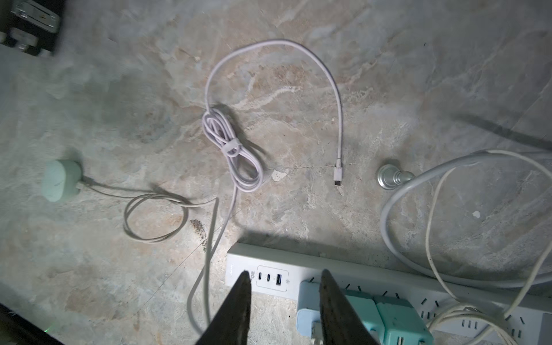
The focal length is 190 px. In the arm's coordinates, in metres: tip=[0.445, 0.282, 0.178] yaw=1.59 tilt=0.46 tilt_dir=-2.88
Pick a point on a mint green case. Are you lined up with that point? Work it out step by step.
Mint green case: at (61, 185)
Spot straight below the gripper: (296, 207)
Error right in the image ≈ -0.350 m
Error up in the image ≈ 0.025 m
Image right, in the arm's axes = (cos(yaw), sin(yaw)) = (cos(1.59), sin(1.59)) = (-0.019, 1.000)
Image up, in the arm's axes = (-sin(yaw), cos(yaw)) = (-1.000, -0.019)
Move = error right × image right + error up × image up = -0.350 × (-0.019, 1.000) + 0.025 × (-1.000, -0.019) = (-0.018, -0.350) m
Target = tip + move = (0.445, 0.282) + (-0.018, -0.350) = (0.427, -0.068) m
Distance to move = √((-0.018)² + (-0.350)²) = 0.350 m
Lined up (within 0.02 m)? 0.350 ≥ 0.02, so no
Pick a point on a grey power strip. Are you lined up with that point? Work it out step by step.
Grey power strip: at (343, 266)
Spot straight below the gripper: (296, 207)
Error right in the image ≈ 0.059 m
Error up in the image ≈ -0.064 m
Image right, in the arm's axes = (cos(yaw), sin(yaw)) = (cos(1.59), sin(1.59)) = (-0.019, 1.000)
Image up, in the arm's axes = (-sin(yaw), cos(yaw)) = (-1.000, -0.019)
Move = error right × image right + error up × image up = 0.059 × (-0.019, 1.000) + (-0.064) × (-1.000, -0.019) = (0.063, 0.060) m
Target = tip + move = (0.445, 0.282) + (0.063, 0.060) = (0.508, 0.342) m
Distance to move = √(0.063² + 0.060²) = 0.087 m
Lined up (within 0.02 m)? 0.087 ≥ 0.02, so no
